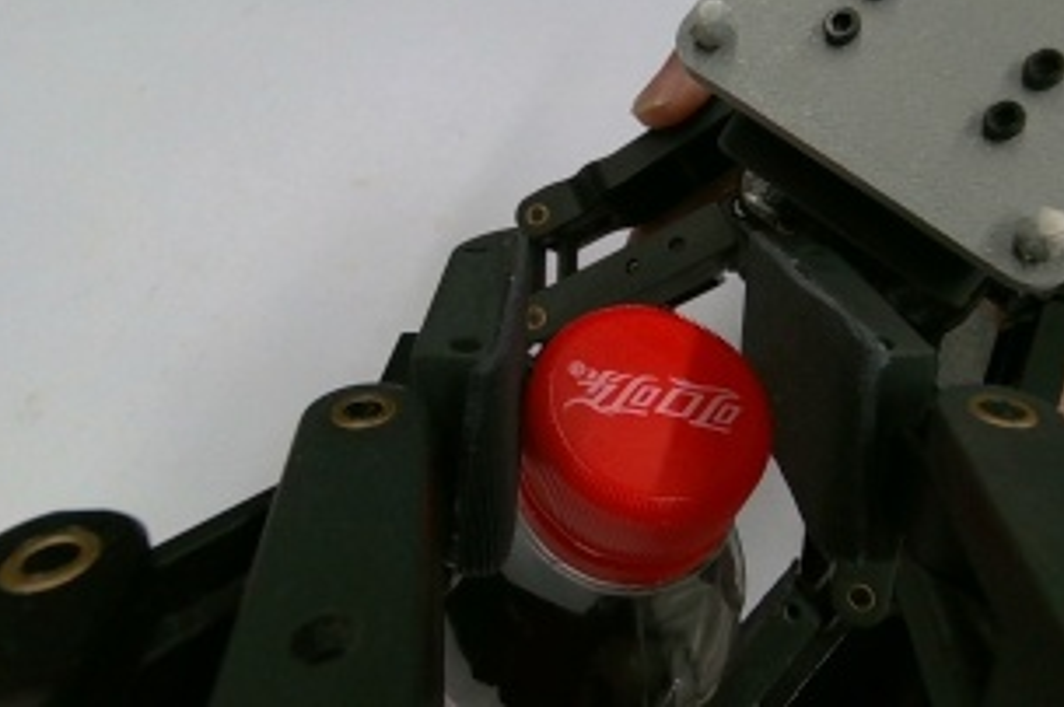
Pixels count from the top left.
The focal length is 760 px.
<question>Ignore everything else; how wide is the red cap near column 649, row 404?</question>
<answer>2.9 centimeters</answer>
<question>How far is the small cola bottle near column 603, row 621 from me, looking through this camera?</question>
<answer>11.0 centimeters</answer>
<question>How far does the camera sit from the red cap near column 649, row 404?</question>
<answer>9.4 centimeters</answer>
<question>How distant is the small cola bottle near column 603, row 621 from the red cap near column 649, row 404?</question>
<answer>3.8 centimeters</answer>
